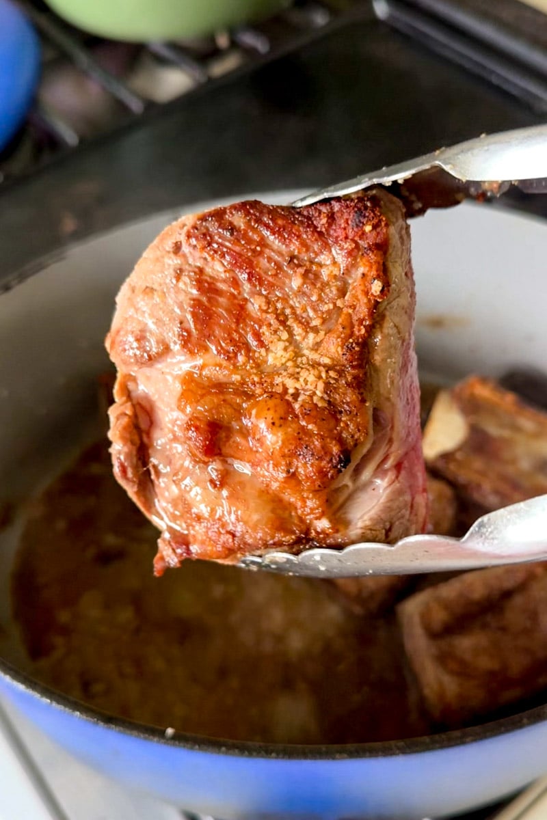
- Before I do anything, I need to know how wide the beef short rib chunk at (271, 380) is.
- 6.6 centimetres
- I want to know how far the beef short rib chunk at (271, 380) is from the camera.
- 25.7 centimetres
